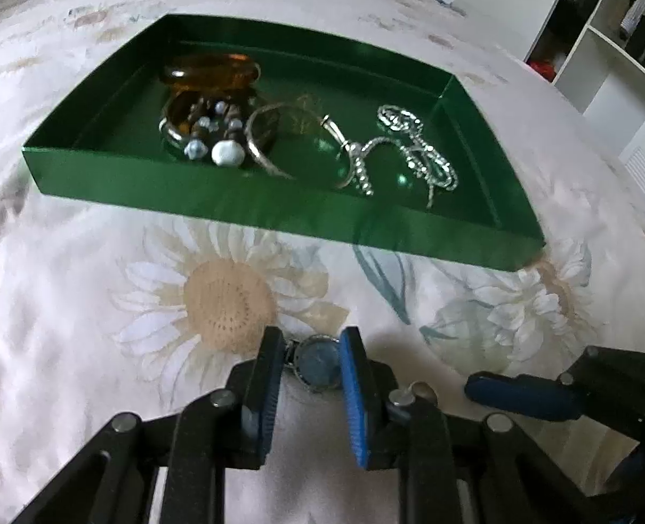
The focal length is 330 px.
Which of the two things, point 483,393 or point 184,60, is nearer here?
point 483,393

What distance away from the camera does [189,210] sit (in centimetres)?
14.3

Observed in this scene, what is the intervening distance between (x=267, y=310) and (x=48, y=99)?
24.2 cm

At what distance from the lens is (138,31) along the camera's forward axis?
251 millimetres

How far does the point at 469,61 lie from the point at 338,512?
59.0 cm

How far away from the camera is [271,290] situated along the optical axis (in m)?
0.138

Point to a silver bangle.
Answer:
(271,140)

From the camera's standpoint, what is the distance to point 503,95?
1.234 feet

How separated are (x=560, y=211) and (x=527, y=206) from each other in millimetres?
106

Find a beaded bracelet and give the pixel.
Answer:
(209,136)

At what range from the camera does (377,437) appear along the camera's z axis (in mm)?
72

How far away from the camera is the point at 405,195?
194 mm

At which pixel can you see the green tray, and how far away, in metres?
(262,210), 0.144 metres

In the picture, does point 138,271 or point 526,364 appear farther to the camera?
point 526,364

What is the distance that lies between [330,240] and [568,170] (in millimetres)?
344

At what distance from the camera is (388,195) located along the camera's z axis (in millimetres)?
190

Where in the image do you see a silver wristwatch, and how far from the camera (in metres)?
[319,364], 0.121 metres

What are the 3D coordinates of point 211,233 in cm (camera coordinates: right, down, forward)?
(-5.1, -1.3, 14.4)

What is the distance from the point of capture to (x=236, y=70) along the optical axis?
191 mm

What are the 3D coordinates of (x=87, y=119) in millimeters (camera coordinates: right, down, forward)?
(-149, -89, 154)

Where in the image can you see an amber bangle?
(209, 74)

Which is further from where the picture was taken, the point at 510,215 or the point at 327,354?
the point at 510,215

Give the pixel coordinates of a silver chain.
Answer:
(414,151)
